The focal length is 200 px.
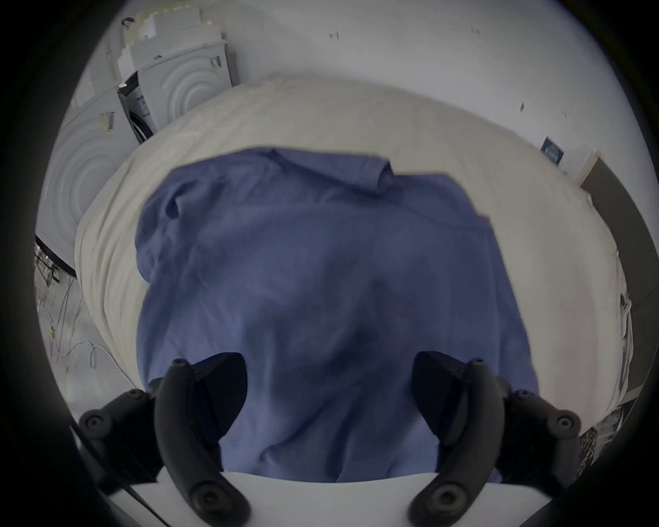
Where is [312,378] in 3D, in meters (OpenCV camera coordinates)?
(-0.013, 0.086, 0.129)

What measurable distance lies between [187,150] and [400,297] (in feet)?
1.470

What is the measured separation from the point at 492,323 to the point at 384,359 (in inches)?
4.26

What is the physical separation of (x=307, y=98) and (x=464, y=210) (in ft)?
1.562

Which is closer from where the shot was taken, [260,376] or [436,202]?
[260,376]

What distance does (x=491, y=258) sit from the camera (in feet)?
0.536

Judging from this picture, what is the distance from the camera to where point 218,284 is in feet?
0.537

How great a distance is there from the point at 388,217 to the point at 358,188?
45 mm

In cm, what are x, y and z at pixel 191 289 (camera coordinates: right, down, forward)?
(-13.8, 2.6, 16.2)

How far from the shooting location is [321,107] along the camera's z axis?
343 mm

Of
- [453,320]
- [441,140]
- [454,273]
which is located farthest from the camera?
[441,140]

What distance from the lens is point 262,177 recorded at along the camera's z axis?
0.202 metres

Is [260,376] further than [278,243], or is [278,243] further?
[278,243]

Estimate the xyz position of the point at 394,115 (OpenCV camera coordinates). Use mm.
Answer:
(142, -329, 332)

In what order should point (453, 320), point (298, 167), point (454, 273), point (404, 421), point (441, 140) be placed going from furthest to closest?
point (441, 140), point (298, 167), point (454, 273), point (453, 320), point (404, 421)

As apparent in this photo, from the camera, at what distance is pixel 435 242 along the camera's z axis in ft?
0.599

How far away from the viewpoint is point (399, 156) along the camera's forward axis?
0.240 meters

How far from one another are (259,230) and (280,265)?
49mm

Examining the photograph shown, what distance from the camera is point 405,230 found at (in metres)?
0.187

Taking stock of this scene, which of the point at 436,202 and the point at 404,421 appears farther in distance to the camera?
the point at 436,202

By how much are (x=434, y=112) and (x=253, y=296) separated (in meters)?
0.640

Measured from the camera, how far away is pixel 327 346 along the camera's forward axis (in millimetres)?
139

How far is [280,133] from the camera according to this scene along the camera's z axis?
27.4cm
